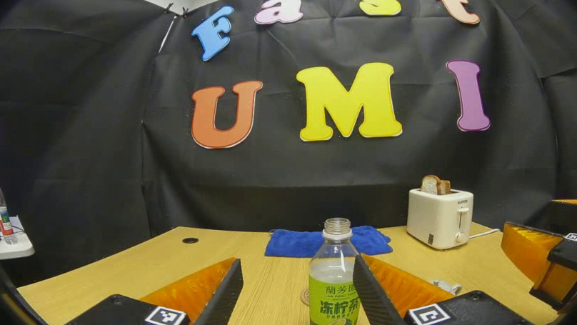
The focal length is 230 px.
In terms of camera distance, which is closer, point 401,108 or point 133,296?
point 133,296

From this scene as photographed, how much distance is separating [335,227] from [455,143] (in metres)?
0.709

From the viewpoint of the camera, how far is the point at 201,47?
0.884m

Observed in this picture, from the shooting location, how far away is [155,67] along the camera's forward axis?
891 millimetres

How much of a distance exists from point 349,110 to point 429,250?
1.724ft

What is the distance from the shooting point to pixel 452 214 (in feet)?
1.388

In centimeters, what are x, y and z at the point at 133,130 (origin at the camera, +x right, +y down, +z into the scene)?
(-65.1, -15.6, 78.8)

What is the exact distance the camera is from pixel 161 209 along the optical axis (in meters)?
0.817

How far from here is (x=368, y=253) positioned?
19.28 inches

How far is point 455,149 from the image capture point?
644 mm

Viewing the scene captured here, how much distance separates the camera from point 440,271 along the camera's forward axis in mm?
343

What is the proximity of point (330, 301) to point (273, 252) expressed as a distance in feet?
1.280

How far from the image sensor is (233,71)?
32.43 inches

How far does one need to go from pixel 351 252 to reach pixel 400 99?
0.661m

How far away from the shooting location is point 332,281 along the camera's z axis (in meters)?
0.182

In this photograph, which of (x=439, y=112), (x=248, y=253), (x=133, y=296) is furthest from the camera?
(x=439, y=112)

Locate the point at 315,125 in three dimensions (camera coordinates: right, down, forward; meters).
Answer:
(0.085, -0.135, 0.717)

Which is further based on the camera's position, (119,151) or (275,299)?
(119,151)

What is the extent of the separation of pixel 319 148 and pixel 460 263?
547 mm

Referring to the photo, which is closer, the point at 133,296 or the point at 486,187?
the point at 133,296

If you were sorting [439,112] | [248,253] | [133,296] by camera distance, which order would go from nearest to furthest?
[133,296], [248,253], [439,112]

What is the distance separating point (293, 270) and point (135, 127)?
34.12 inches

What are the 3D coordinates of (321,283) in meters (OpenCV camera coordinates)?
(0.031, 0.129, 0.186)
